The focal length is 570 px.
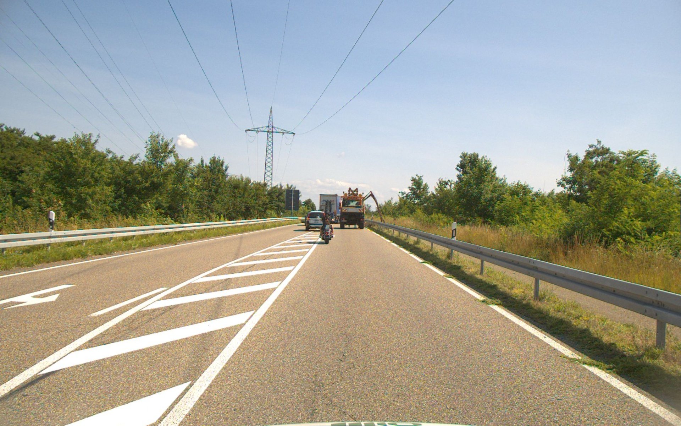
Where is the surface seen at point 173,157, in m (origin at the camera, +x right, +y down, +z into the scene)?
(-13.48, -3.85, 44.88)

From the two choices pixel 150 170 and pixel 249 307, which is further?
pixel 150 170

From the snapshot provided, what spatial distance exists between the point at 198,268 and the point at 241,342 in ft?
28.7

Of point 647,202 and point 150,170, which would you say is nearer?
point 647,202

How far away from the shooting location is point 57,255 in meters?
15.8

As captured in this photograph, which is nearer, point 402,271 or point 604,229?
point 402,271

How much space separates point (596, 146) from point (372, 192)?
27.9m

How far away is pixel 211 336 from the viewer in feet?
23.3

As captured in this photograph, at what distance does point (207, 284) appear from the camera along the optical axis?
38.5 ft

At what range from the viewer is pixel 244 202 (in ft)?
250

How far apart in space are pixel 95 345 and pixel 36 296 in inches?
167

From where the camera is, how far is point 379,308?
30.2ft

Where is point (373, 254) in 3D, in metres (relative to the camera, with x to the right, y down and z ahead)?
(0.98, 1.55, 20.78)

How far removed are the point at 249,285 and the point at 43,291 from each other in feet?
12.4

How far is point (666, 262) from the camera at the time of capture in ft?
41.0

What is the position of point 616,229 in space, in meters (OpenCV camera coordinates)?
(8.96, 0.63, 18.98)

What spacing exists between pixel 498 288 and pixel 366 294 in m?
2.76

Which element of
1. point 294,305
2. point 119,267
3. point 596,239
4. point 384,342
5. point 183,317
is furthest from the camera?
point 596,239

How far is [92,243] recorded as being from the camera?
19.0 meters

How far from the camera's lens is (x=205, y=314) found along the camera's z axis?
8.48 meters

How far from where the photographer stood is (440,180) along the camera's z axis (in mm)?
64299

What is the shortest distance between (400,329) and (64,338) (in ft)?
13.5

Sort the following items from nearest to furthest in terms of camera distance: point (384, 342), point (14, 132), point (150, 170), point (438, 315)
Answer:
point (384, 342) → point (438, 315) → point (150, 170) → point (14, 132)
